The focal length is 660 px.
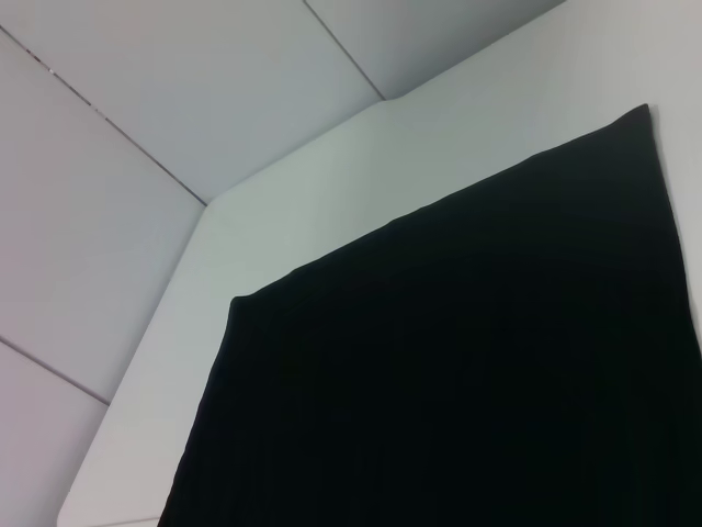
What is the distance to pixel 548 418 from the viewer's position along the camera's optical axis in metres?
0.435

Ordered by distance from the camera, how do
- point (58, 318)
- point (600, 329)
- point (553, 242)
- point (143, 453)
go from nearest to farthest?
1. point (600, 329)
2. point (553, 242)
3. point (143, 453)
4. point (58, 318)

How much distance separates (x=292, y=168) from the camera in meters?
0.995

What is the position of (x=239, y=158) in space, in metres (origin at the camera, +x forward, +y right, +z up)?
(1.061, -0.188, 0.170)

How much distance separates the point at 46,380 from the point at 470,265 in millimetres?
592

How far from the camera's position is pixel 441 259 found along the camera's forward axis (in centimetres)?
61.3

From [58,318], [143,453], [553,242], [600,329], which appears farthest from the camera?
[58,318]

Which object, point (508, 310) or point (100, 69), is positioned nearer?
point (508, 310)

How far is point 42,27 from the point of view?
92.0 cm

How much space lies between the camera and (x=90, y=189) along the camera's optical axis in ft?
3.234

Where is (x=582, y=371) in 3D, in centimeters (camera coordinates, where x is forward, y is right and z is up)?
(44.0, 14.8, -7.0)

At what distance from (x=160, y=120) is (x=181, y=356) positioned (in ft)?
1.257

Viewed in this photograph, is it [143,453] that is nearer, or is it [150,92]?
[143,453]

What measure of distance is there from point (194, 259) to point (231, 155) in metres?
0.176

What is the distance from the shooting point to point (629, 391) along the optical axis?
410 mm

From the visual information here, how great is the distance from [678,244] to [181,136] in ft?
2.582

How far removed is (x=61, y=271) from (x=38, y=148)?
178mm

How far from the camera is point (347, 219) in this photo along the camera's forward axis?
2.593 ft

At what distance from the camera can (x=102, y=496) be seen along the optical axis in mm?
766

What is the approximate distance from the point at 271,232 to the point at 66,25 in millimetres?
396

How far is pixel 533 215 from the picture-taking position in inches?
22.29

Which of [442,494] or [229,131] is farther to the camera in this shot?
[229,131]

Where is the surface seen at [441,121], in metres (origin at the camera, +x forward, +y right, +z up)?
(0.786, 0.099, 0.170)
